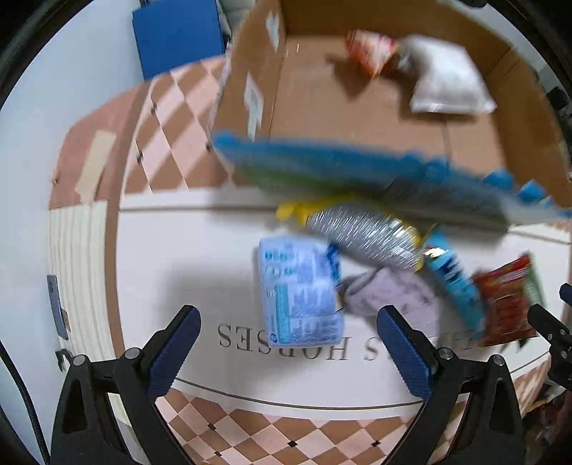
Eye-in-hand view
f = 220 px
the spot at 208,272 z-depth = 0.218 m
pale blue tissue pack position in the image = 300,293
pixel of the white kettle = no white kettle in this image
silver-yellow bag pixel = 365,233
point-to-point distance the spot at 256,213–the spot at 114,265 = 0.225 m
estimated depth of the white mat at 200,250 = 0.219 m
